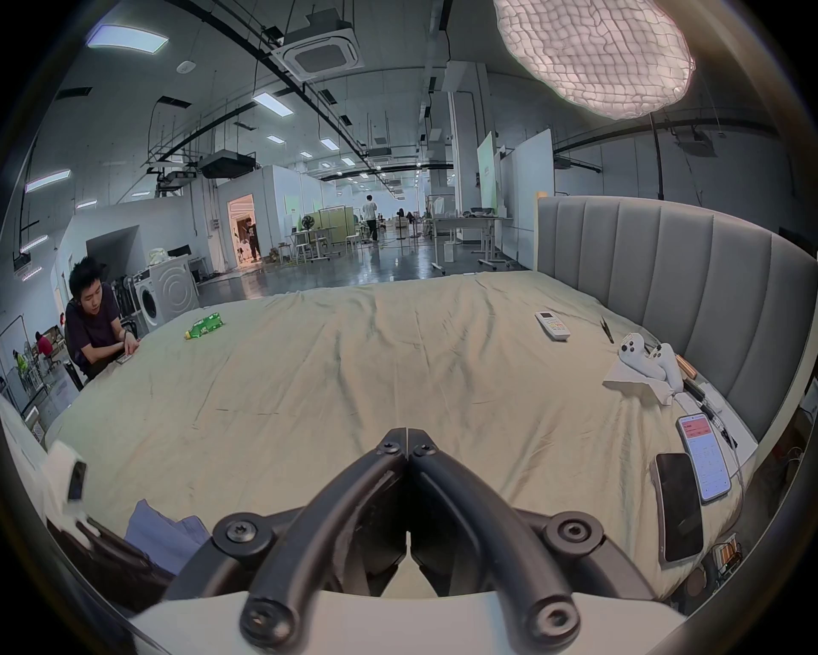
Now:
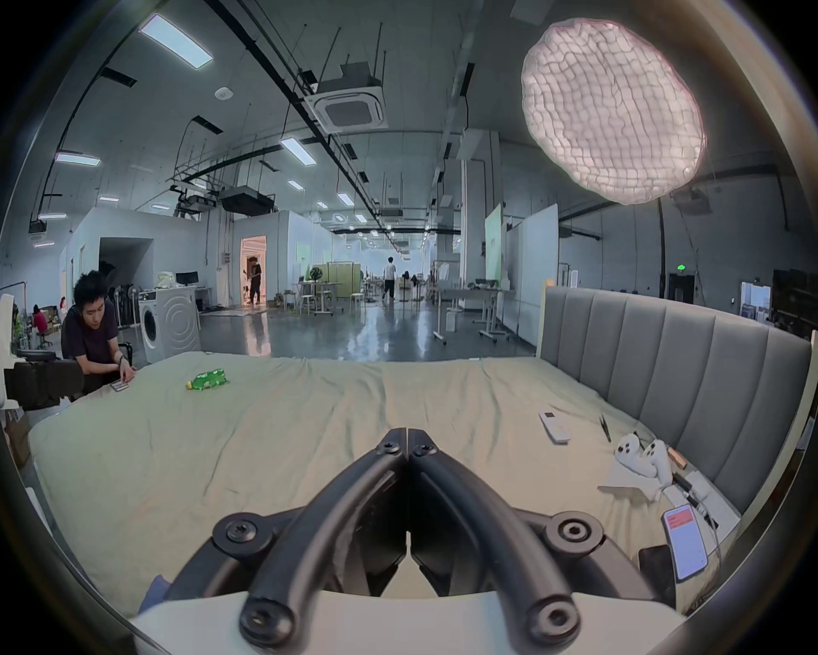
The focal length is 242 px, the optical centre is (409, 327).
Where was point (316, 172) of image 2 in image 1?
[295, 122]
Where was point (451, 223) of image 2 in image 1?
[443, 157]
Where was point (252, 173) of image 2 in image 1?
[228, 136]
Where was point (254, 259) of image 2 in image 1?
[246, 221]
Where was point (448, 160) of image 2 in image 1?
[434, 94]
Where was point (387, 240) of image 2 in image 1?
[378, 181]
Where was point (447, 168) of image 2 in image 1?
[433, 102]
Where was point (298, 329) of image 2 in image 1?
[297, 279]
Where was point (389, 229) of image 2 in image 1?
[379, 169]
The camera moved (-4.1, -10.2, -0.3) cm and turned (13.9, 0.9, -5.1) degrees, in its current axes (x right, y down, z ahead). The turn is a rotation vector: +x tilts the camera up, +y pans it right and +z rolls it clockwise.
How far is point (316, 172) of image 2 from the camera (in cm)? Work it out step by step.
Match in image 1: (295, 122)
Lens distortion: too large to triangulate
Depth by eye: about 604.7 cm
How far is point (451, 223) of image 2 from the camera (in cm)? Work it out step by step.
Match in image 1: (443, 157)
Lens distortion: too large to triangulate
Depth by eye: about 710.1 cm
